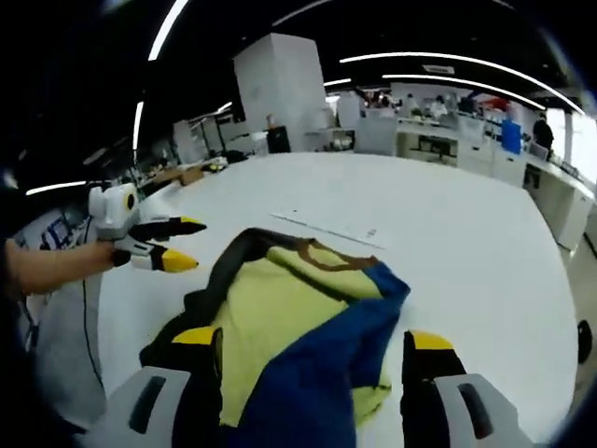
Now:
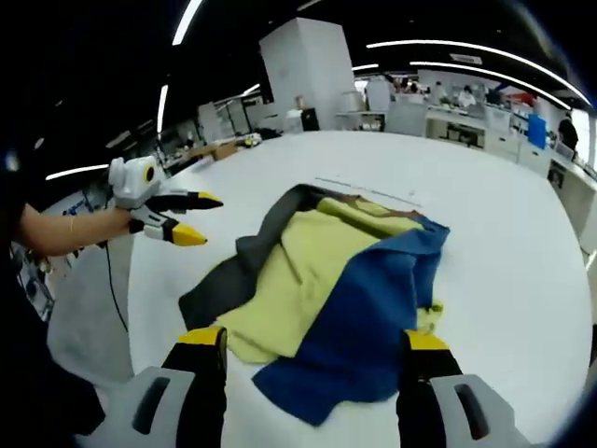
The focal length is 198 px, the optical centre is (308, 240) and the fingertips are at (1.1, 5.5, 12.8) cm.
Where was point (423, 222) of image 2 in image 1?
[378, 278]
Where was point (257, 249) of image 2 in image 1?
[203, 308]
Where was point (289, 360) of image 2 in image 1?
[234, 429]
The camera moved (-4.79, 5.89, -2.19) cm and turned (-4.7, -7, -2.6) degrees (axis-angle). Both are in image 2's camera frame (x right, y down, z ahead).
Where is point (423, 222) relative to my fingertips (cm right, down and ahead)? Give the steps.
Same point in image 1: (378, 278)
Lens distortion: too large to triangulate
Depth by eye: about 25.4 cm
Right of the camera: about 16.6 cm
Down from the camera: about -2.6 cm
Offset = (right, down, depth) - fingertips = (16.6, -2.6, 25.4) - (1.1, 5.5, 12.8) = (15.5, -8.1, 12.6) cm
Between the fingers? no
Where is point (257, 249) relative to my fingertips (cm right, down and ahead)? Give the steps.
Same point in image 1: (203, 308)
Lens distortion: too large to triangulate
Depth by eye: about 28.6 cm
Right of the camera: about -7.5 cm
Down from the camera: about 1.4 cm
Offset = (right, down, depth) - fingertips = (-7.5, 1.4, 28.6) - (1.1, 5.5, 12.8) = (-8.6, -4.1, 15.8) cm
Between the fingers? no
